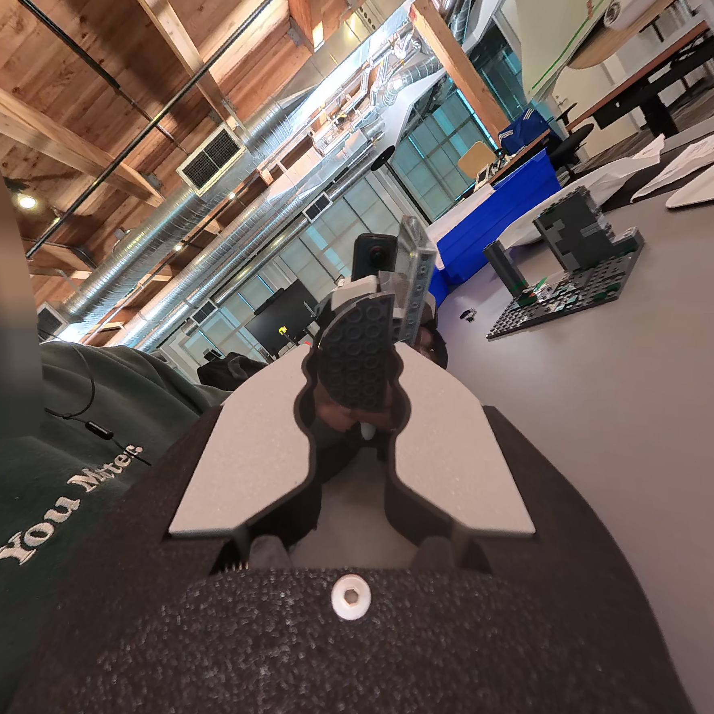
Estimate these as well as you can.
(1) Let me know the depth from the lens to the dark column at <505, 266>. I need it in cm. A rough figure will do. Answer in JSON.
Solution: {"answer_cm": 40}
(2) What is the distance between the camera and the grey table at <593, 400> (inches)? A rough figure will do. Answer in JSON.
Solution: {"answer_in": 8}
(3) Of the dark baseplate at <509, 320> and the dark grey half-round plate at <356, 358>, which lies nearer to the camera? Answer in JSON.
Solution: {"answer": "dark grey half-round plate"}
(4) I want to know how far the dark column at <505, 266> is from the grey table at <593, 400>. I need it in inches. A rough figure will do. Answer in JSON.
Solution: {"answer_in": 10}
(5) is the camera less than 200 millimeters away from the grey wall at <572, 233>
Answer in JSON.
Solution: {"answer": false}
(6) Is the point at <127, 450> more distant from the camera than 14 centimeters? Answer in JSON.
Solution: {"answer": true}
